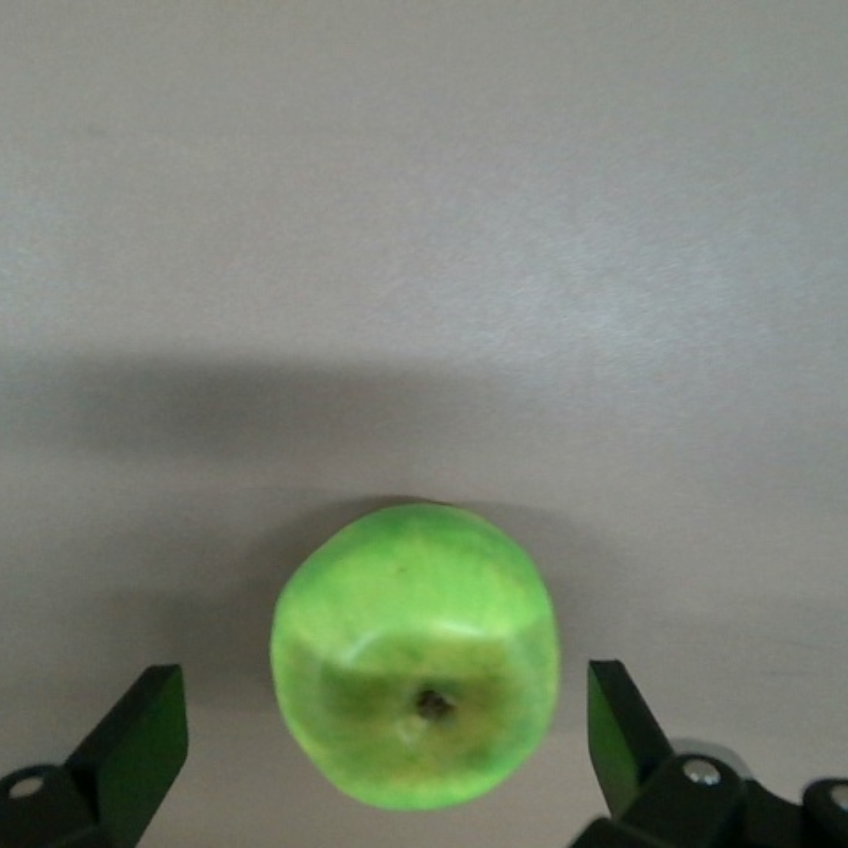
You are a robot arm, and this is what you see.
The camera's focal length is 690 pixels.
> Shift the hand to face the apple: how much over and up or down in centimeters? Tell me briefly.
About 0.8 cm right and 0.7 cm up.
